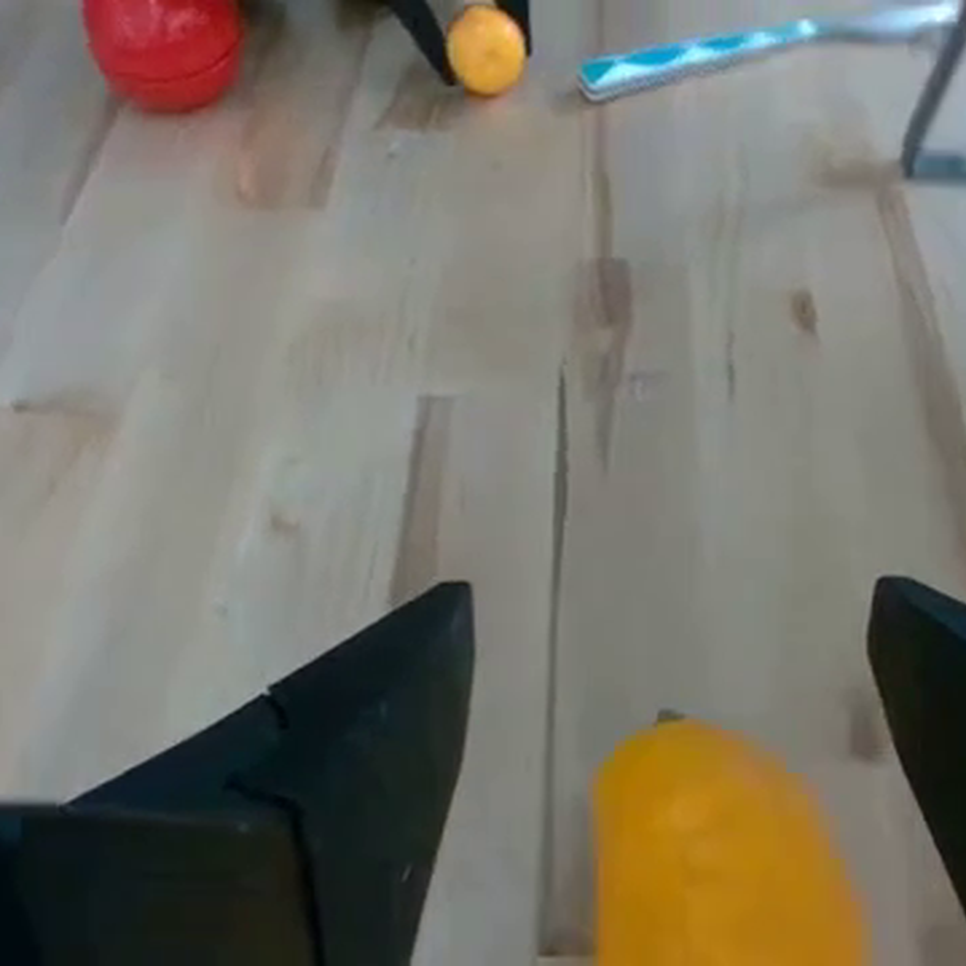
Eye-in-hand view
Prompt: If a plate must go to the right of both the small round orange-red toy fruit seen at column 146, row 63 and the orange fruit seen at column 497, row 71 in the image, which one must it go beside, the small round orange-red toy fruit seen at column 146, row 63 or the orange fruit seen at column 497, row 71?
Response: The orange fruit

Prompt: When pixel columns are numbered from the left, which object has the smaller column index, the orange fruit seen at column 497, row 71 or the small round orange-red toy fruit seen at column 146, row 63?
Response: The small round orange-red toy fruit

